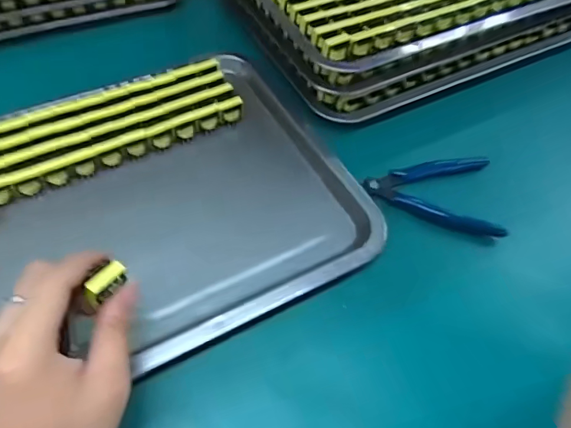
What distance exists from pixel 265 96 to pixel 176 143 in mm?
105

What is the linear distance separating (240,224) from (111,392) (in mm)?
196

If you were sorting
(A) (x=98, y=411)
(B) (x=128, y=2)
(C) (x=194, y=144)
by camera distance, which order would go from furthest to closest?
1. (B) (x=128, y=2)
2. (C) (x=194, y=144)
3. (A) (x=98, y=411)

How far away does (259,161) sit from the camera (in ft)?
1.367

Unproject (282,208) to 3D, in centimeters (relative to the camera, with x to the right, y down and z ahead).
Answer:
(-0.4, -0.6, 39.4)

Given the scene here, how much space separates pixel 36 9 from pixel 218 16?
0.217m

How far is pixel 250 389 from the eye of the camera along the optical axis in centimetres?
31.5

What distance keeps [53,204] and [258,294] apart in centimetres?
19.7

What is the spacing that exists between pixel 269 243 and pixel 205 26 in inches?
12.99

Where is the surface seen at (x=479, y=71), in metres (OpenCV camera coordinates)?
(0.206, -0.155, 0.489)

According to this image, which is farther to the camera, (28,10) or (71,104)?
(28,10)

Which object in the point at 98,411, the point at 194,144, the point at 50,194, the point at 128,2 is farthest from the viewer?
the point at 128,2

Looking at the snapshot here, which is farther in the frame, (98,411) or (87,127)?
(87,127)

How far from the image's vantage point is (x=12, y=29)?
1.458ft

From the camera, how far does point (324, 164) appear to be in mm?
397

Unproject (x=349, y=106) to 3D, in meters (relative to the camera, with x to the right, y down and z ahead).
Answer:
(0.062, -0.107, 0.436)

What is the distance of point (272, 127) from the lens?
0.428 metres

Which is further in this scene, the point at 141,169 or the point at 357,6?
the point at 357,6

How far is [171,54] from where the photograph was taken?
1.835 feet

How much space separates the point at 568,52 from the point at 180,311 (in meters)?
0.782

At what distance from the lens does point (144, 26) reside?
537 millimetres

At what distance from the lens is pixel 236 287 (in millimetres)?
356

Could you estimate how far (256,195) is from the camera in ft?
1.325
